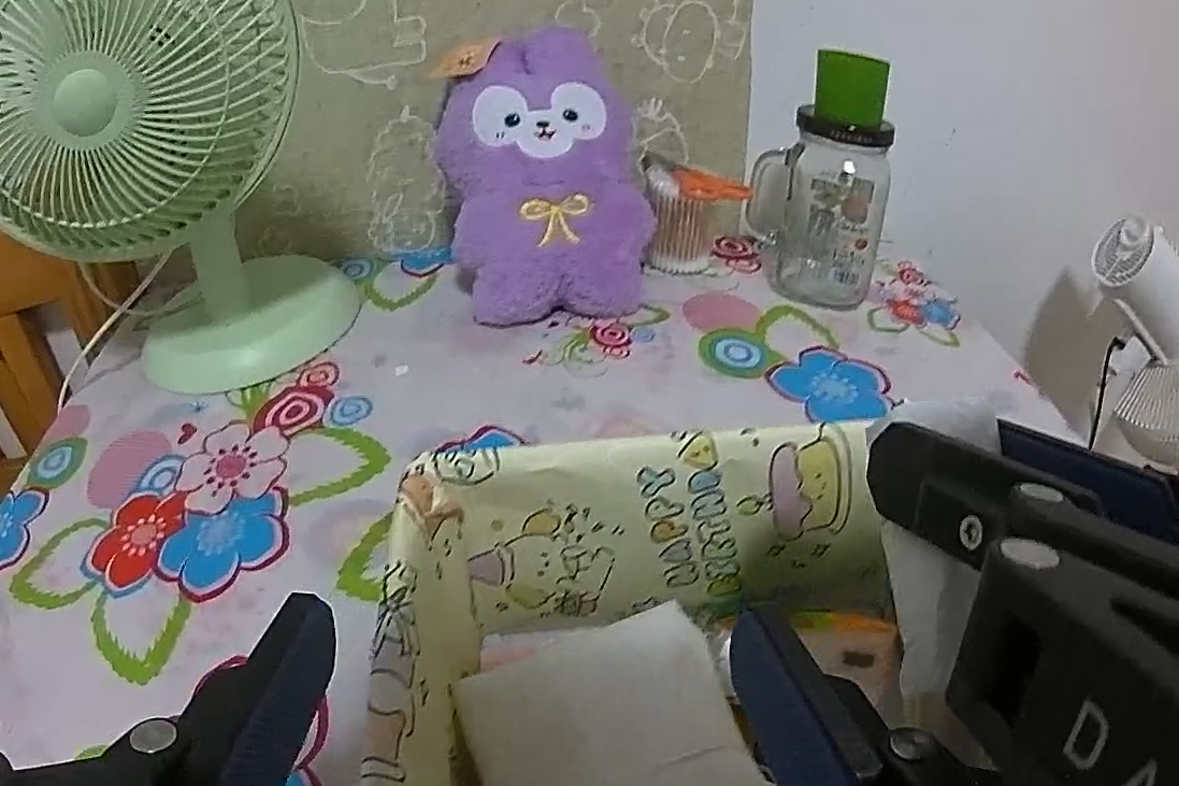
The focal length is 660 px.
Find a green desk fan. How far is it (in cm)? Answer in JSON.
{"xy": [118, 70], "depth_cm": 23.5}
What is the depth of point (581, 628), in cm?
23.9
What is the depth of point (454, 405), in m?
0.377
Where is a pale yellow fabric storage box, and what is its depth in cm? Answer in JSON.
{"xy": [715, 522], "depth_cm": 21.2}
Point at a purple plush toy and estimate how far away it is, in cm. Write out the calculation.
Location: (554, 225)
Edge pixels: (460, 194), (631, 162)
Apparent size = sqrt((631 - 460)^2 + (194 - 162)^2) = 174 px
Real size ≈ 11.7 cm
Depth = focal length * real size / apparent size = 660 * 11.7 / 174 = 44.4 cm
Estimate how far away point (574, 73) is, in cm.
41.9
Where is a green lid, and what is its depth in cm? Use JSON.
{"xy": [852, 80], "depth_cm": 35.2}
